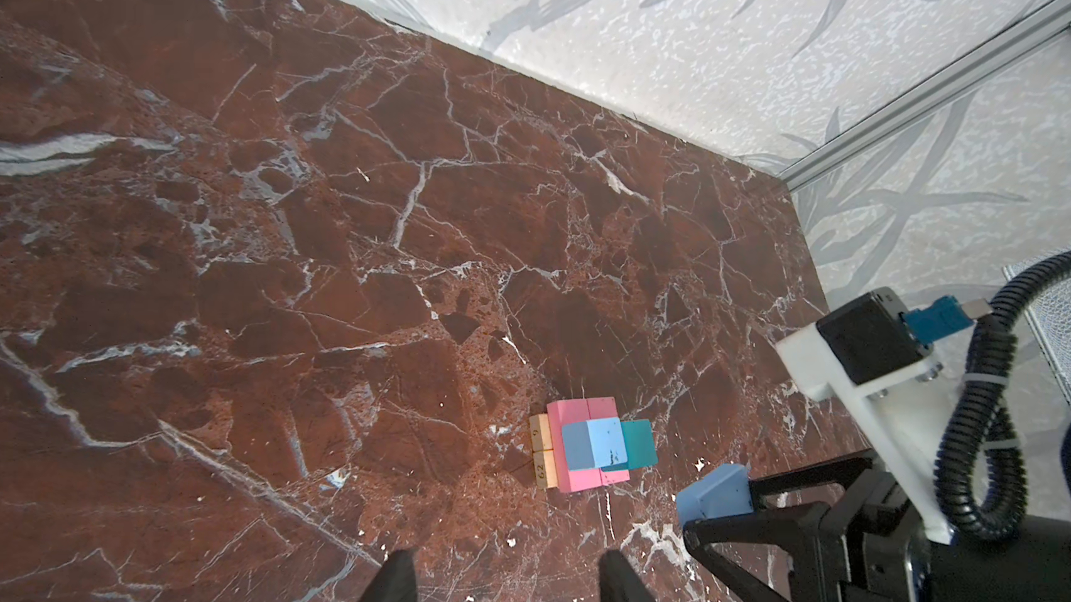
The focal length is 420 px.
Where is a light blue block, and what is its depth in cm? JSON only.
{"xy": [593, 439], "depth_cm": 27.9}
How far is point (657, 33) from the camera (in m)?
0.476
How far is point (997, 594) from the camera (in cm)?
15.2
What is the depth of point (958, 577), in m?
0.160
